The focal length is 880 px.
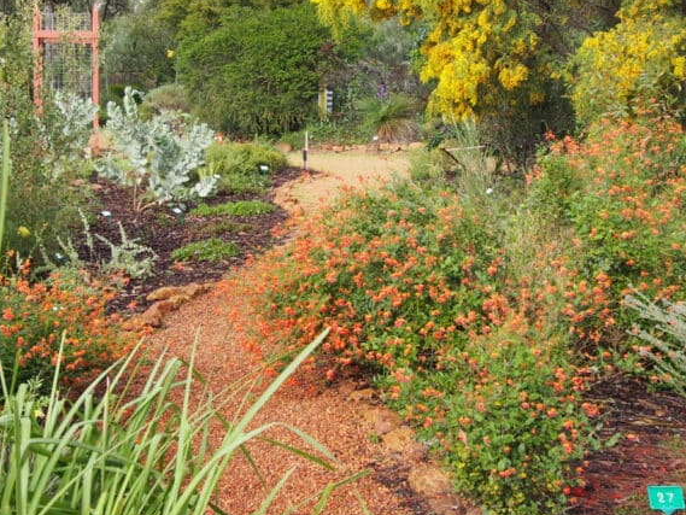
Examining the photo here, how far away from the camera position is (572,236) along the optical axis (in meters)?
4.39

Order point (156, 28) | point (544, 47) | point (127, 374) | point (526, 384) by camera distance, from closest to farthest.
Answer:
1. point (526, 384)
2. point (127, 374)
3. point (544, 47)
4. point (156, 28)

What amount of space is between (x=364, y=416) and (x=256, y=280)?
0.95 metres

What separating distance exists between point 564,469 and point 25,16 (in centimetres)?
543

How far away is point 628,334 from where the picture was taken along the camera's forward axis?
4110 mm

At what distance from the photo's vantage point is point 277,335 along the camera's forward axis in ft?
13.3

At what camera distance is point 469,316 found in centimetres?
364

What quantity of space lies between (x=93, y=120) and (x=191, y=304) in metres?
5.03

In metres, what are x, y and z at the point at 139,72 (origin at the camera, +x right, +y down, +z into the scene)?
(-5.48, -4.97, 23.31)

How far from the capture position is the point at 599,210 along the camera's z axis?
166 inches

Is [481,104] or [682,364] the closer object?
[682,364]

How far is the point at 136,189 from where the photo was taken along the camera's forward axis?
869cm

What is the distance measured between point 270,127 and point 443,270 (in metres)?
12.6

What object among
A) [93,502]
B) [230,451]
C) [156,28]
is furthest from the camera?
[156,28]

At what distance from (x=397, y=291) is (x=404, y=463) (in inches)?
30.5

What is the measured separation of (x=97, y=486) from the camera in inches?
86.5

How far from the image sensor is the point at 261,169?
11281 millimetres

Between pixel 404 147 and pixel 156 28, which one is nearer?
pixel 404 147

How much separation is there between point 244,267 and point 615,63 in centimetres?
334

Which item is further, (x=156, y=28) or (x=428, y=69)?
(x=156, y=28)

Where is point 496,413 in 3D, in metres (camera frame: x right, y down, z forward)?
(0.50, 0.50, 2.91)

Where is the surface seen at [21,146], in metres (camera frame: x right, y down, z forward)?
(-2.17, -0.75, 5.84)

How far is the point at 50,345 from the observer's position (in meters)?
3.73
